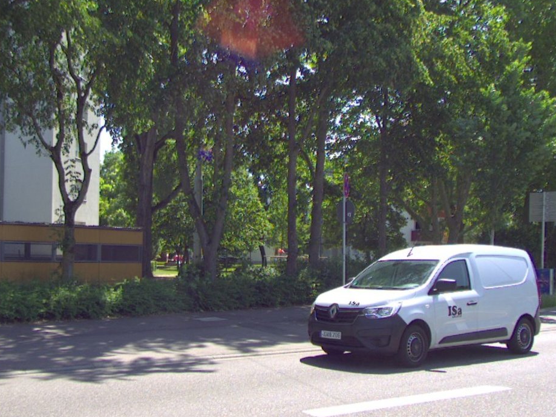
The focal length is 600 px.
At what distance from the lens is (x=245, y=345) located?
10308mm

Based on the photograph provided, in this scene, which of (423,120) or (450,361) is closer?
(450,361)

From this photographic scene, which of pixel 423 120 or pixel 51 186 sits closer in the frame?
pixel 423 120

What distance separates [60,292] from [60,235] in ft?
10.4

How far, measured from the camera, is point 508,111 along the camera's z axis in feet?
63.8

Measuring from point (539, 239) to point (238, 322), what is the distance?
23.4m

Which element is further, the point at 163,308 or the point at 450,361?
the point at 163,308

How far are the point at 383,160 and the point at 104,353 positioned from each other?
15788mm

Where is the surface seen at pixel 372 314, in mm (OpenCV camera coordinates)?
(1308, 1458, 8834)

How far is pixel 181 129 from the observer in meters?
17.5

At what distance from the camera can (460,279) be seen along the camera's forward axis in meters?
10.4

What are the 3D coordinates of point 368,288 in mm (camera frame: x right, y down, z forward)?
(1372, 1206, 9690)

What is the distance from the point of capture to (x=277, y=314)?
15.1 m

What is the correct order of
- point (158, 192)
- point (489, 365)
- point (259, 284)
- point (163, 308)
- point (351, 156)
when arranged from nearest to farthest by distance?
point (489, 365) < point (163, 308) < point (259, 284) < point (351, 156) < point (158, 192)

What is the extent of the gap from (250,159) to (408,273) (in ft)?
40.6

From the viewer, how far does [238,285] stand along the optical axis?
16.8m

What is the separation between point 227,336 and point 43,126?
439 inches

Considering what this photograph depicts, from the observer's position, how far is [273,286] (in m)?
17.7

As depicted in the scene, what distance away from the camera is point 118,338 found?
10.2 metres

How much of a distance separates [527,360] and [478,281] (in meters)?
1.33

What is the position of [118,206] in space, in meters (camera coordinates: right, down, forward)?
(-17.97, -0.25, 66.23)

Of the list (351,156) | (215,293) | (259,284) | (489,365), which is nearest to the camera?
(489,365)

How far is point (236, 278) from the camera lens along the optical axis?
1824 centimetres
